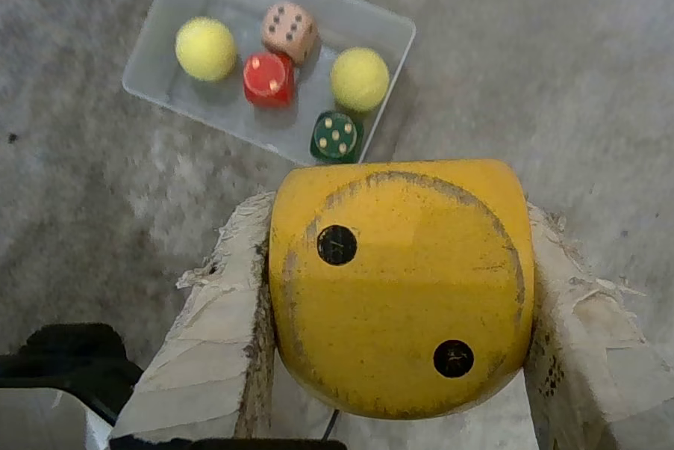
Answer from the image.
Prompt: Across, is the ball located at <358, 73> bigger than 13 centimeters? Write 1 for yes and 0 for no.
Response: 0

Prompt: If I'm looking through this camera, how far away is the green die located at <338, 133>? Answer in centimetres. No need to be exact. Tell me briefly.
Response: The z-distance from the camera to the green die located at <338, 133> is 51 centimeters.

